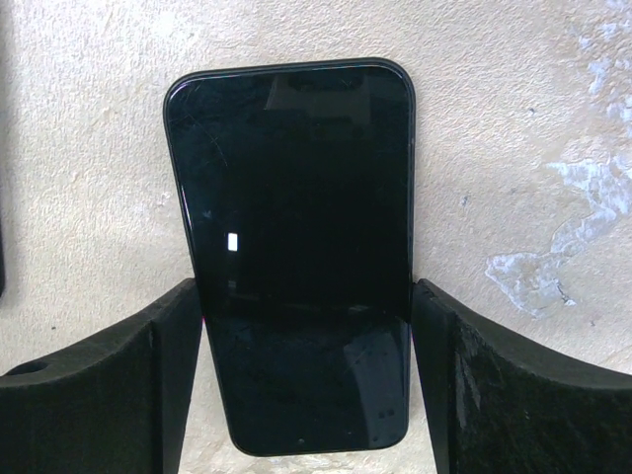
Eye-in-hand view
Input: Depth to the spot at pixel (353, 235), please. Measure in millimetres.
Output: 136
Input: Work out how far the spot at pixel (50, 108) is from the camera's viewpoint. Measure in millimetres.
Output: 127
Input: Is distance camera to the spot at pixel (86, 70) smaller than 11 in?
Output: yes
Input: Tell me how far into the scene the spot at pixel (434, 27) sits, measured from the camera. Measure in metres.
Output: 0.118
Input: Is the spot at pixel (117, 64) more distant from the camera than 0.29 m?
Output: no
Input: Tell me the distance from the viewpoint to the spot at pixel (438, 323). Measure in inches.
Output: 4.5
